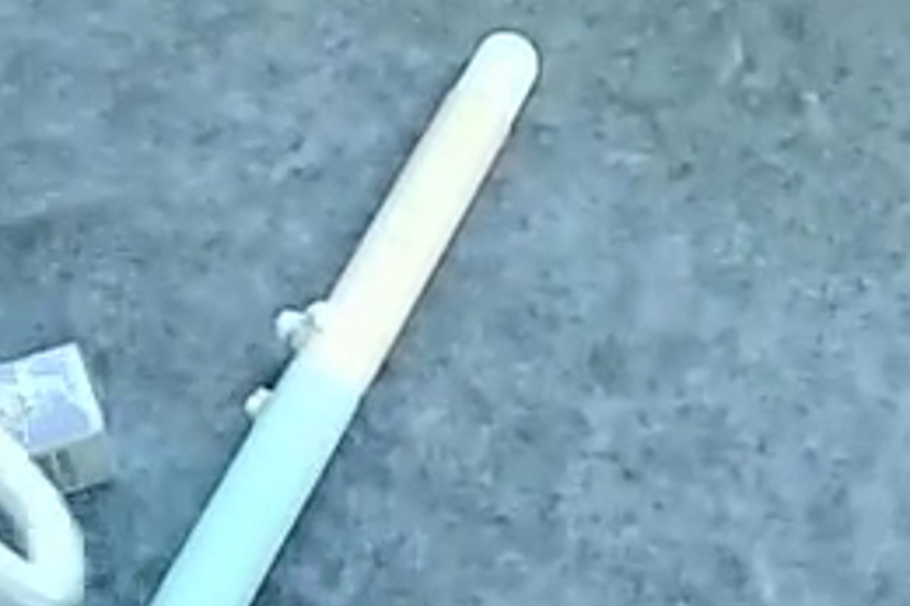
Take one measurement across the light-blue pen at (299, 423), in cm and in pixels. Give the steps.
True size ≈ 1.4 cm
Opposite edges: (254, 398), (337, 444)
Size in pixels = √((337 - 254)² + (444 - 398)²) = 95 px
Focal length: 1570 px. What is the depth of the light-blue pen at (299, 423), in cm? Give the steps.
Depth = focal length × true size / size in pixels = 1570 × 1.4 / 95 = 23.1 cm
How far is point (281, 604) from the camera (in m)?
0.22
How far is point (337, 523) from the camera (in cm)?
23.1
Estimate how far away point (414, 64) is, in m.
0.27
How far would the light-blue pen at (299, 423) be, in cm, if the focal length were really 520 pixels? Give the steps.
Depth = focal length × true size / size in pixels = 520 × 1.4 / 95 = 7.7 cm
